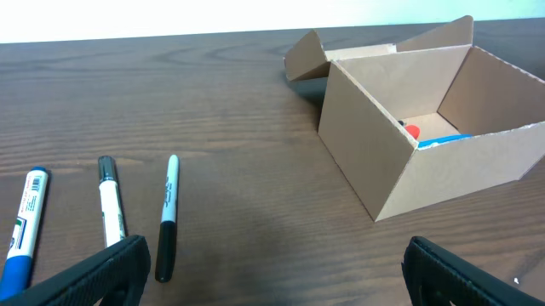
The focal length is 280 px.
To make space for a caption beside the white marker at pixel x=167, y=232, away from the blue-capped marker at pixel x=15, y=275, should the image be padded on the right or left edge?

right

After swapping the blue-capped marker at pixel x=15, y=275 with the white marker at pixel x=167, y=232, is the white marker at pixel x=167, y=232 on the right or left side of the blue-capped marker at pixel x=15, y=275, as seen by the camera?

left

